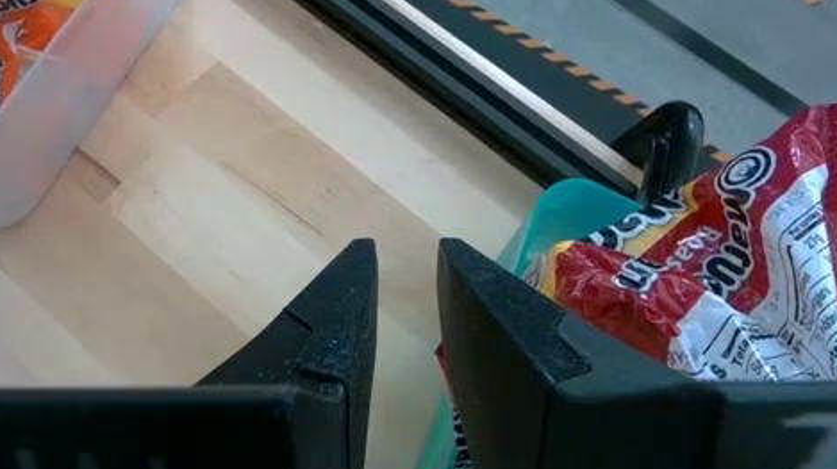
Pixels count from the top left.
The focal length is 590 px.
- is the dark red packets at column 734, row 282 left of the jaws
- nope
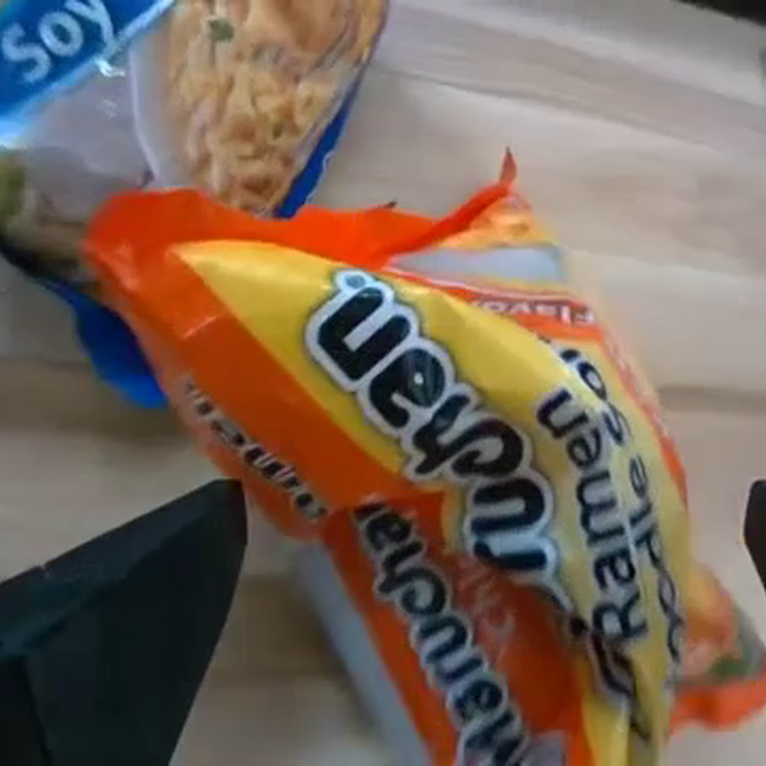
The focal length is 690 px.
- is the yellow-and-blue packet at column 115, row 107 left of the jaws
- yep
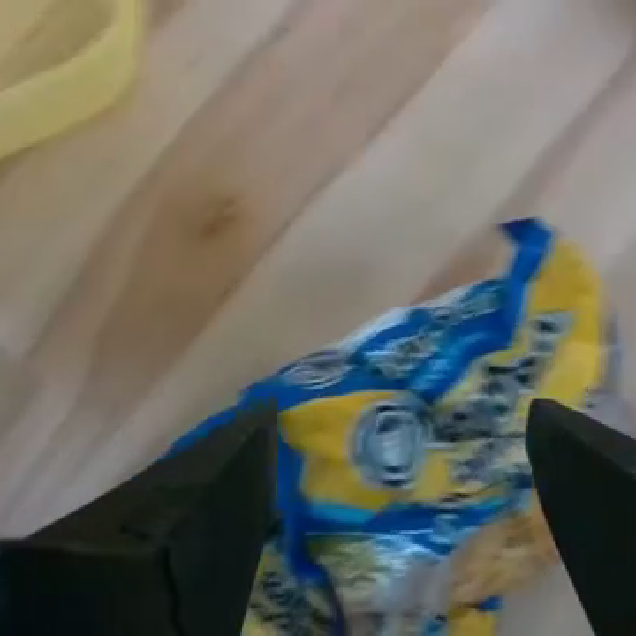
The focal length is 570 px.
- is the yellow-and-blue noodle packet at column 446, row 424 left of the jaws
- nope
